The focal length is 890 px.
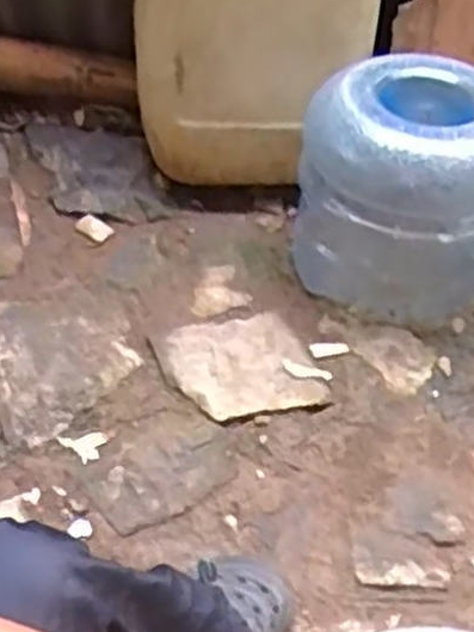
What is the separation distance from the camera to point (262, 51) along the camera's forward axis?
3.603 ft

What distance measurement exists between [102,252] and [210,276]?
14.5cm

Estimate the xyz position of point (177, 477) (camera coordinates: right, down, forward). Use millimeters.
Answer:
(-63, 171, 928)

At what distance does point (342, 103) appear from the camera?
0.985 metres

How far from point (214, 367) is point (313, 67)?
15.45 inches

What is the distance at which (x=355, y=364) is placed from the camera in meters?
1.056

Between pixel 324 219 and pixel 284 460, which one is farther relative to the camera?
pixel 324 219

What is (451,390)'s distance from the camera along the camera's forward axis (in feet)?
3.457

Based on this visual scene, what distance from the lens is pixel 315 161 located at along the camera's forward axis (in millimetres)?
1050

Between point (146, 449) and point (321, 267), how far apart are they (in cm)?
33.7

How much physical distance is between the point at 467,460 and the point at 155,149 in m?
0.570

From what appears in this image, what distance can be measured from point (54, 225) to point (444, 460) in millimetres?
570

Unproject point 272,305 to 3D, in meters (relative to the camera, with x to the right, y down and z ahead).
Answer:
(0.044, -0.012, 1.116)

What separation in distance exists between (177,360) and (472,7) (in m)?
0.632

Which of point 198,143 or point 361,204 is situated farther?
point 198,143

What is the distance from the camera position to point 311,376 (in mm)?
1036

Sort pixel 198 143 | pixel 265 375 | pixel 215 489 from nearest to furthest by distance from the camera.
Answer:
pixel 215 489, pixel 265 375, pixel 198 143

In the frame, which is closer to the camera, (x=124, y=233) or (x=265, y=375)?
(x=265, y=375)

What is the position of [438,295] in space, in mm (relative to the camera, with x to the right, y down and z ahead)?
(245, -23, 1097)

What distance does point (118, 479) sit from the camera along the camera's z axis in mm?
925

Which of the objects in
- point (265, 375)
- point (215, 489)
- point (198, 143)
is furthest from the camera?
point (198, 143)

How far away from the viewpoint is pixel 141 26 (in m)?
1.141

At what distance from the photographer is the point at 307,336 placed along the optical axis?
108.5 centimetres
